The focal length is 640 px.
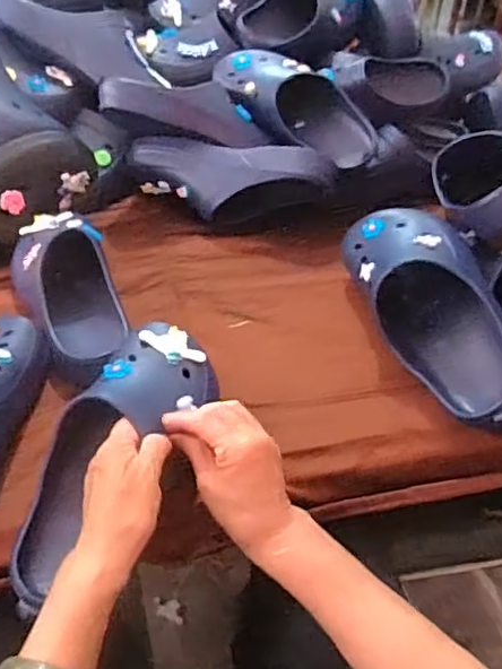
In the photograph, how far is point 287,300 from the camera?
0.739 meters

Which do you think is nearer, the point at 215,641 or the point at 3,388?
the point at 3,388

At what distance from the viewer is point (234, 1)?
1.050 metres

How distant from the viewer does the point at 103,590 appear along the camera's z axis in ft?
1.381

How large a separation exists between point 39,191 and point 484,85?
0.814 metres

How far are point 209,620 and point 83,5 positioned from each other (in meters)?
1.043

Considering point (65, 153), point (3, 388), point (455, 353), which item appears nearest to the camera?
point (3, 388)

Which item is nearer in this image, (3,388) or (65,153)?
(3,388)

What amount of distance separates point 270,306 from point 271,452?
28.3cm

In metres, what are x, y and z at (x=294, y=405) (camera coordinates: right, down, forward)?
(0.044, 0.075, 0.675)

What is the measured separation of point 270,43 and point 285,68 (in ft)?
0.460

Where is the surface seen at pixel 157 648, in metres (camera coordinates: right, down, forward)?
(-0.161, 0.527, 1.065)

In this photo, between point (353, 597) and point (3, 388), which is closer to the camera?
point (353, 597)

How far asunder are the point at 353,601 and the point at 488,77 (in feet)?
3.426

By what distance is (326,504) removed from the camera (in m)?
0.606

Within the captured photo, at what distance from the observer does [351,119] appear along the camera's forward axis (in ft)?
2.917

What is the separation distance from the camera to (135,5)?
1073 millimetres

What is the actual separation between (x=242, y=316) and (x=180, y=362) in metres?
0.156

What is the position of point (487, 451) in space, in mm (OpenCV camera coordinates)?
(229, 114, 630)

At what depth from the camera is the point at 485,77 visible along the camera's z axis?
3.838ft

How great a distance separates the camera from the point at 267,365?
0.693 meters

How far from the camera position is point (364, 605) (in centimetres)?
43.9

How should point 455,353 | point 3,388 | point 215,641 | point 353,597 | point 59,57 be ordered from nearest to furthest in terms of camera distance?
point 353,597, point 3,388, point 455,353, point 59,57, point 215,641
